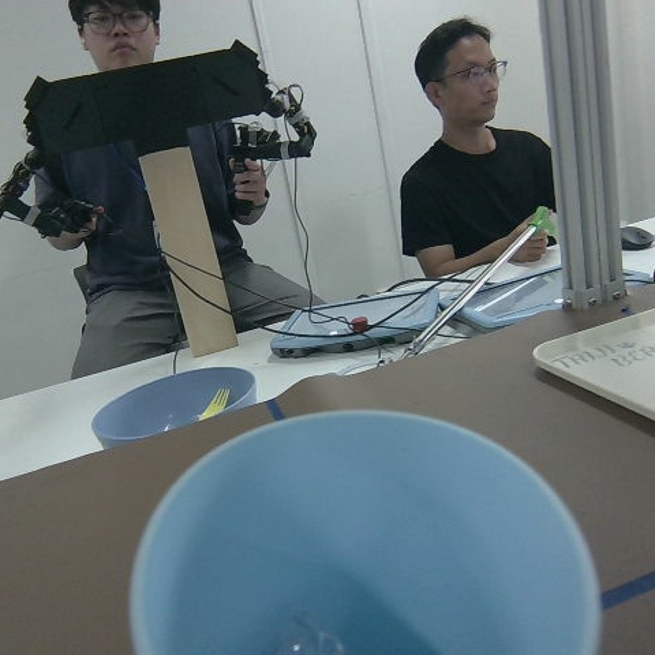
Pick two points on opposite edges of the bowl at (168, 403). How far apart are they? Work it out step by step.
Real size ≈ 19.8 cm
Edges: (91, 427), (253, 376)
Size in the image = √((253 − 91)² + (427 − 376)²) = 170 px
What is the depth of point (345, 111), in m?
2.58
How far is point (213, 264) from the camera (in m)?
1.23
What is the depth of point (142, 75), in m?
1.12
